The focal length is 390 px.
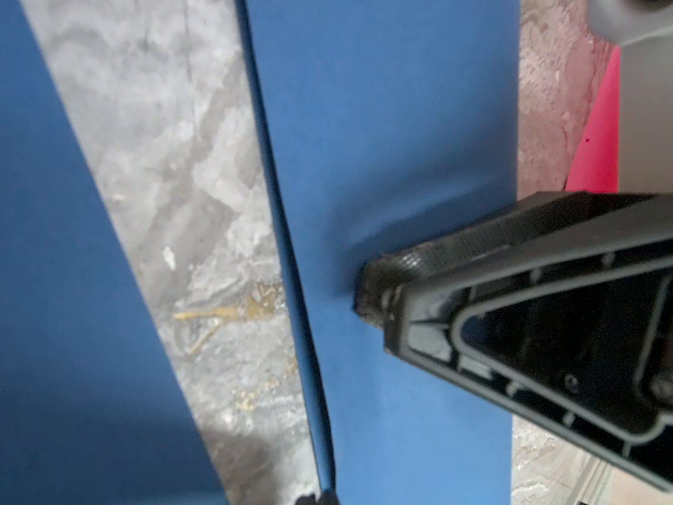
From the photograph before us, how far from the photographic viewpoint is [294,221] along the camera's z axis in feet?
0.299

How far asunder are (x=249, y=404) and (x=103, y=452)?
1.21 inches

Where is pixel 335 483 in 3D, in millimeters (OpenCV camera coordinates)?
(0, 64, 110)

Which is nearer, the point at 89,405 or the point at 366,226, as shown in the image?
the point at 89,405

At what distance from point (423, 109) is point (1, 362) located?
110mm

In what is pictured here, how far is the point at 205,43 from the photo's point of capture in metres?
0.073

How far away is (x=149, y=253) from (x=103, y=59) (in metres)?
0.029

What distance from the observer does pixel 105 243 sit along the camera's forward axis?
6.3cm

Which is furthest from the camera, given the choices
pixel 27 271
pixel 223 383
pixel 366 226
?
pixel 366 226

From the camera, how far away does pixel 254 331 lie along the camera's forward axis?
0.284ft

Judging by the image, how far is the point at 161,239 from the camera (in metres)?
0.070

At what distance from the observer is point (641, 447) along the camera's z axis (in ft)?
0.323

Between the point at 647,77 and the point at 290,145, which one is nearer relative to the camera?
the point at 290,145

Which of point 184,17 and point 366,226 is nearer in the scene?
point 184,17

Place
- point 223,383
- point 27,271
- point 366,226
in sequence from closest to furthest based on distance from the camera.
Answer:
1. point 27,271
2. point 223,383
3. point 366,226

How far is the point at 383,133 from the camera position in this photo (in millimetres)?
106

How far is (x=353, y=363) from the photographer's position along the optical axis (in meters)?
0.112

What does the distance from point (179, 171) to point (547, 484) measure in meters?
0.355

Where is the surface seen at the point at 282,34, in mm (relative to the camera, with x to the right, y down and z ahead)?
(-12, -42, 84)

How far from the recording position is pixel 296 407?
3.85 inches

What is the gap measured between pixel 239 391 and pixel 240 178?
43mm

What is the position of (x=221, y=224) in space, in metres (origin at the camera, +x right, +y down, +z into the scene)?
(-0.023, -0.005, 0.078)

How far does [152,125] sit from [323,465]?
9.1cm
